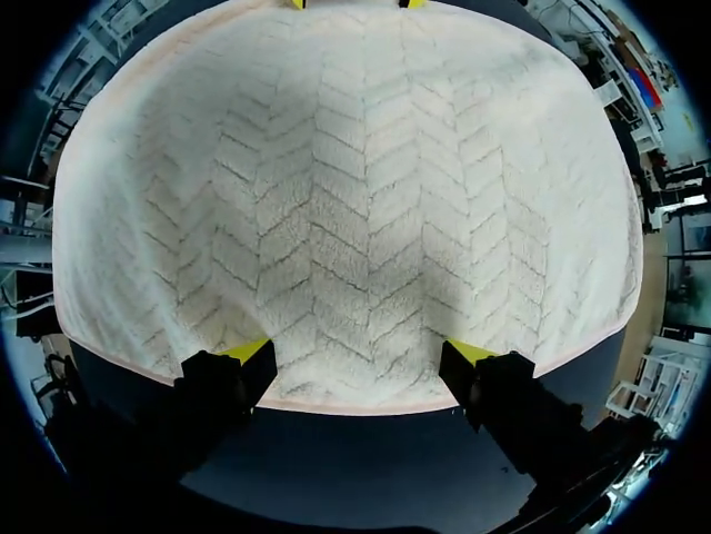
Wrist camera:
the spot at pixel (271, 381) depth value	4 in.
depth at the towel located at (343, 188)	4 in.
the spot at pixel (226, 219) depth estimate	4 in.
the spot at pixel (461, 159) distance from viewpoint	4 in.
